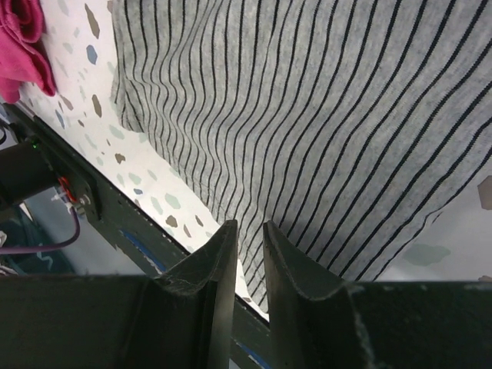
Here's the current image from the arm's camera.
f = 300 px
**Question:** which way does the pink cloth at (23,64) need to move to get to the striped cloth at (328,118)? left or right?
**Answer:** right

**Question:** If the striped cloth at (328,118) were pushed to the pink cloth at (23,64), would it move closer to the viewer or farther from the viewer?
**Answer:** farther

